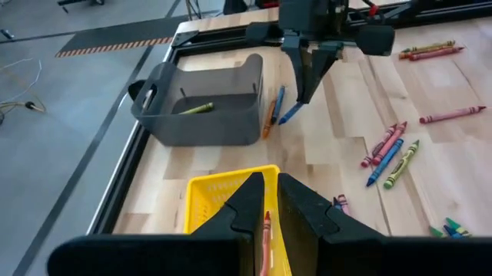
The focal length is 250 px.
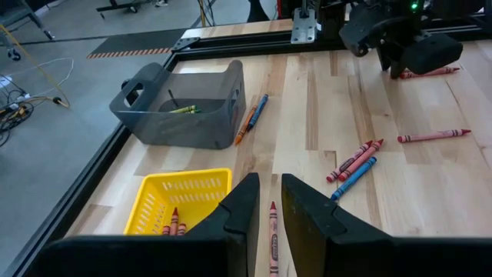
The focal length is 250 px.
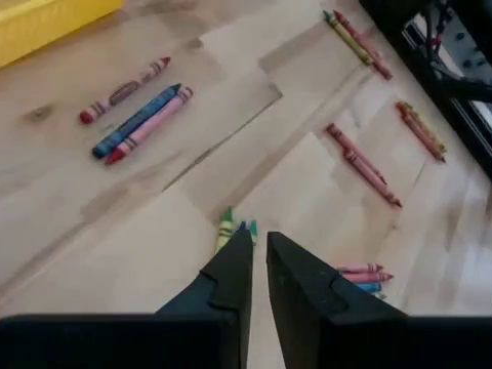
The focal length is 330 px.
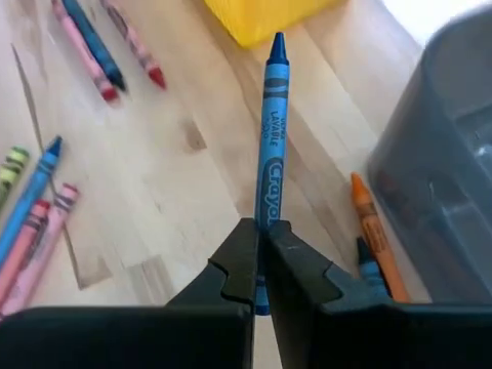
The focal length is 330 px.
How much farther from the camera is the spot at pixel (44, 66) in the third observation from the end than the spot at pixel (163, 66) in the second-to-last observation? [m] 2.63 m
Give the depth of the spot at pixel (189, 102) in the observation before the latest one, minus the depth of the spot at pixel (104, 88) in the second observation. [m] -2.05 m
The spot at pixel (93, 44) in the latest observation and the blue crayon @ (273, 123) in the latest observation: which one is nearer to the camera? The blue crayon @ (273, 123) in the latest observation
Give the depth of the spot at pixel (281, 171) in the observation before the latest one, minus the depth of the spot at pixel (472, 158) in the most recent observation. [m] 0.19 m
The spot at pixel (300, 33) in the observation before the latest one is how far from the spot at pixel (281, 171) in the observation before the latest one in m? Around 0.19 m
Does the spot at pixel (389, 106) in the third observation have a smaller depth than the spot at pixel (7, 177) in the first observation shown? Yep
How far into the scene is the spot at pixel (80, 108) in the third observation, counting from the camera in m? Around 0.21 m
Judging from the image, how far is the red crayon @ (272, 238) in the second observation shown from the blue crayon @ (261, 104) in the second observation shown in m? Around 0.24 m
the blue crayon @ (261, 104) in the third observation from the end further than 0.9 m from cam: Nope
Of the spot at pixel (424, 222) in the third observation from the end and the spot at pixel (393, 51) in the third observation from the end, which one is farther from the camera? The spot at pixel (393, 51) in the third observation from the end
